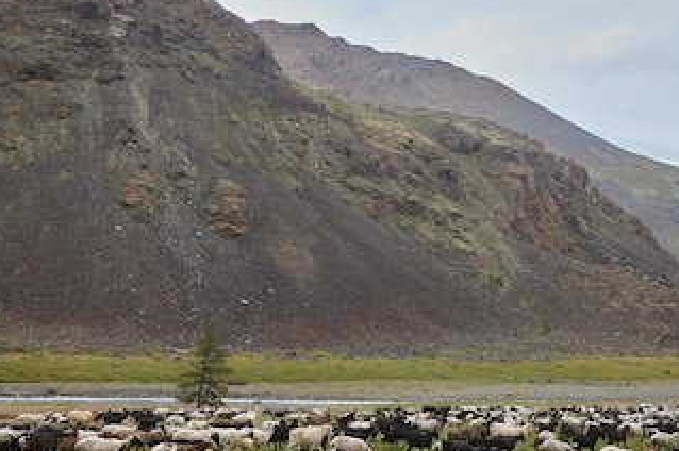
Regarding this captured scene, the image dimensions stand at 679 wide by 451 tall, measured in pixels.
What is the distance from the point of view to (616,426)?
38.5 m

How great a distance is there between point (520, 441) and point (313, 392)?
45.2 meters

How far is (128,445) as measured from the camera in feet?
106

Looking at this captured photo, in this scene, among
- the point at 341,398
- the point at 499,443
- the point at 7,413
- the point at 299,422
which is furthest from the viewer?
the point at 341,398

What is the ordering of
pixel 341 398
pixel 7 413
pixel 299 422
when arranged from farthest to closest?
1. pixel 341 398
2. pixel 7 413
3. pixel 299 422

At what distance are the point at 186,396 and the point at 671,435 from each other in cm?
4116

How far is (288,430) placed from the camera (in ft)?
124

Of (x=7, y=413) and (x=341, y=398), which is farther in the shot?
(x=341, y=398)

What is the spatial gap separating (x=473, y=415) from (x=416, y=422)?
24.5ft

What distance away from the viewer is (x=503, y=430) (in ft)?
122

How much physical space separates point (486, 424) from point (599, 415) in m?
8.36

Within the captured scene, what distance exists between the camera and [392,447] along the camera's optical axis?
38.1 m

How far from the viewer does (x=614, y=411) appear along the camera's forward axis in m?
49.3

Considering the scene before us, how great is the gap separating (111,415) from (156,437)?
10.7m

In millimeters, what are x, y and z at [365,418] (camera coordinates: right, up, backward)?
(1476, -10026, -44010)

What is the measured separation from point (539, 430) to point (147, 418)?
18.8 meters

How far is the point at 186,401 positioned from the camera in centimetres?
6556

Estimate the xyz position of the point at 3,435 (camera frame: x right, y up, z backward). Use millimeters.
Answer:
(-12116, -7544, -31963)

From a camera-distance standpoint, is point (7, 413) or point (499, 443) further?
point (7, 413)

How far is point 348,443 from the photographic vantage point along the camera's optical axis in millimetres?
30132

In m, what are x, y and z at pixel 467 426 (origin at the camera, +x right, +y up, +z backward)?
(6.96, -10.72, -44.48)

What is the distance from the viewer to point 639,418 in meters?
43.7
